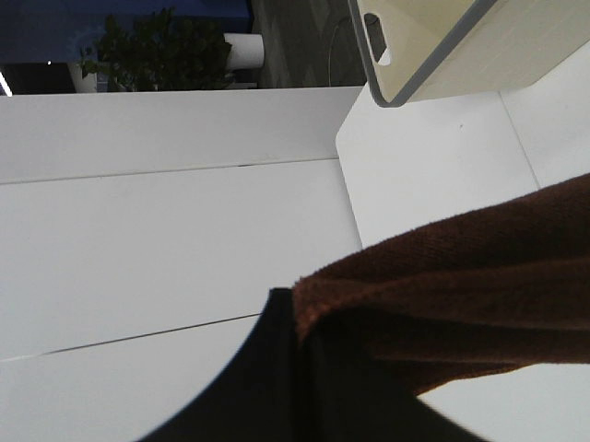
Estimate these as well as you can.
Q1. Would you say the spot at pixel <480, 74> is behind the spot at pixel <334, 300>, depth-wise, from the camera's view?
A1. yep

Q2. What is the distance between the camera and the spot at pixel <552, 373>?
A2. approx. 630 millimeters

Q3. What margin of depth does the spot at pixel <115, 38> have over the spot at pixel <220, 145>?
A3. approx. 3012 millimeters

